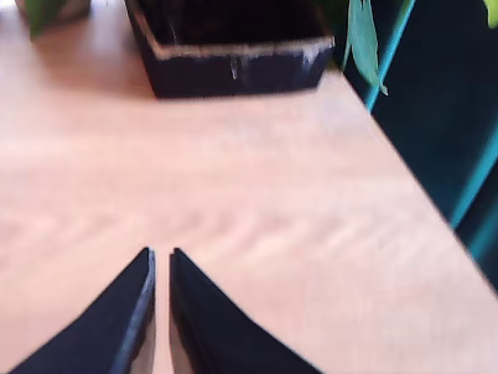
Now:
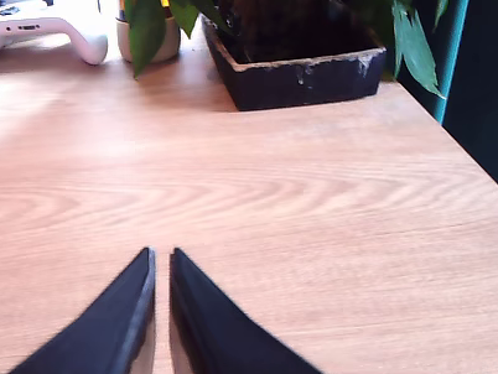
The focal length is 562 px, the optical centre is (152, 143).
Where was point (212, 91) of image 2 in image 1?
[127, 66]
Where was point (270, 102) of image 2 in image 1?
[196, 93]
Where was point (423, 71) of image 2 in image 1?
[366, 57]
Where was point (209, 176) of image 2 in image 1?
[117, 199]
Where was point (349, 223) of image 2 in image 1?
[283, 281]
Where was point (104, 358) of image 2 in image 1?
on the gripper
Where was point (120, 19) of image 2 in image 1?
out of view
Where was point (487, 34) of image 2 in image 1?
[432, 13]
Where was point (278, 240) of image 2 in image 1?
hidden
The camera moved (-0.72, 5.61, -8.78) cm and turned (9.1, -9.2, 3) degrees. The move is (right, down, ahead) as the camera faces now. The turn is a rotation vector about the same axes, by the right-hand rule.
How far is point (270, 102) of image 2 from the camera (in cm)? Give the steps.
Same point in image 1: (196, 93)
Lens distortion: small
Corrected for the turn = (196, 93) rotated by (-9.1, 9.2, -3) degrees = (288, 178)
Parallax in y = 178 - 102 = 76 px
Pixels from centre = 178 - 143 = 35 px
Depth = (focal length * move down - pixels from centre * move ahead) / parallax = (562 * 5.61 - 35 * (-8.78)) / 76 = (3152.82 - (-307.3)) / 76 = 3460.12 / 76 = 45.5 cm
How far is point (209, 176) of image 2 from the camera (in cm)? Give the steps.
Same point in image 1: (117, 199)
Lens distortion: small
Corrected for the turn = (117, 199) rotated by (-9.1, 9.2, -3) degrees = (213, 291)
Parallax in y = 291 - 176 = 115 px
Pixels from centre = 291 - 143 = 148 px
Depth = (focal length * move down - pixels from centre * move ahead) / parallax = (562 * 5.61 - 148 * (-8.78)) / 115 = (3152.82 - (-1299.44)) / 115 = 4452.26 / 115 = 38.7 cm
